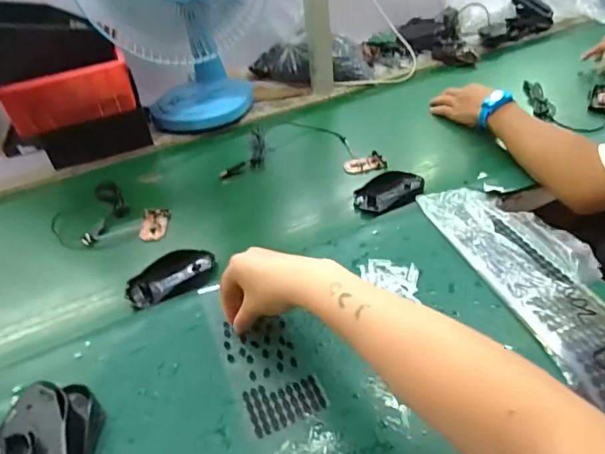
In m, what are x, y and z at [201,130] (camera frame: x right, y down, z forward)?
(-0.203, -0.196, 0.917)

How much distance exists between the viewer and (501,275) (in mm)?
513

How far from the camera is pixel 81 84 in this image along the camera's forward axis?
726 mm

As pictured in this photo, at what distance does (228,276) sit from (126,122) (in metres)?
0.567

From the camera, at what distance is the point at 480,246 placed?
558 millimetres

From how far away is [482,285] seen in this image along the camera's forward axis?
1.719ft

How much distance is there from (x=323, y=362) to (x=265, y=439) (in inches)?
3.64

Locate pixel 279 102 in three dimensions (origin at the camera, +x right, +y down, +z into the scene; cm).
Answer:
(-4.8, -26.3, 96.3)

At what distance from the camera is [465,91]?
2.750 feet

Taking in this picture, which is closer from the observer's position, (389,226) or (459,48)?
(389,226)

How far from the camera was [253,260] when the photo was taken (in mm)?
440

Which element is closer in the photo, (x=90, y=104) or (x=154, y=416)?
(x=154, y=416)

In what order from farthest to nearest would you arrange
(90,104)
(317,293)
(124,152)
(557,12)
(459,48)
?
(557,12)
(459,48)
(124,152)
(90,104)
(317,293)

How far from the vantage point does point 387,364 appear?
311 mm

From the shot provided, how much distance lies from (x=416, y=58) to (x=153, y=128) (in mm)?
629

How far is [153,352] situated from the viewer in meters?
0.495

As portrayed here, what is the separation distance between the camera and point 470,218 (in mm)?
597

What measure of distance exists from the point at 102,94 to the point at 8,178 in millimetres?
306

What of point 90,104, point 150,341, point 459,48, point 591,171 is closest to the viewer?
point 150,341

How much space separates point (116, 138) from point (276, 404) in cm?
66.4

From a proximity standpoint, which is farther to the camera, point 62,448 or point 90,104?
point 90,104

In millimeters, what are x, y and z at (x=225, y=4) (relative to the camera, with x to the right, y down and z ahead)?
(-132, -382, 780)

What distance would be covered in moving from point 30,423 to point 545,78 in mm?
1108
